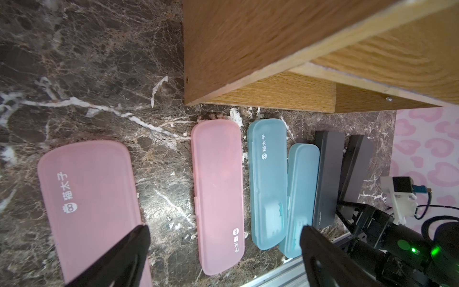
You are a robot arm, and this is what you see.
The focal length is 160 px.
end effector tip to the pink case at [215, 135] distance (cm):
14
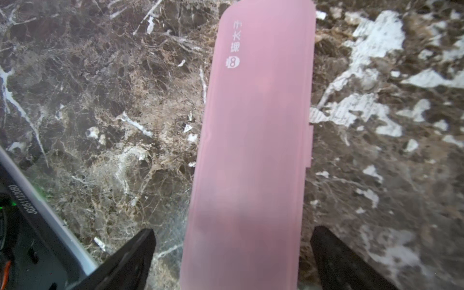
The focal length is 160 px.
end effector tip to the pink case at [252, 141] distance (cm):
6
